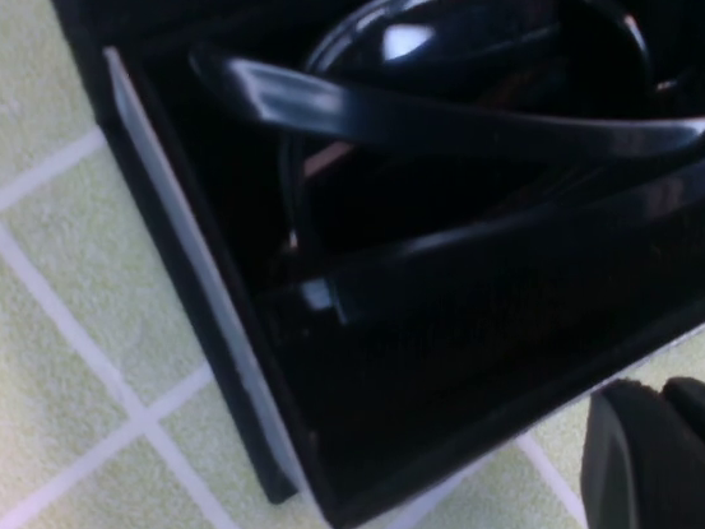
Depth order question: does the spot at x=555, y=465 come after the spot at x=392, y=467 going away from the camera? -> yes
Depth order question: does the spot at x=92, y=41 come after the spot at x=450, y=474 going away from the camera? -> yes
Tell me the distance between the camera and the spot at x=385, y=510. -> 9.4 centimeters
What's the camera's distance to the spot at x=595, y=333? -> 10.4 centimeters
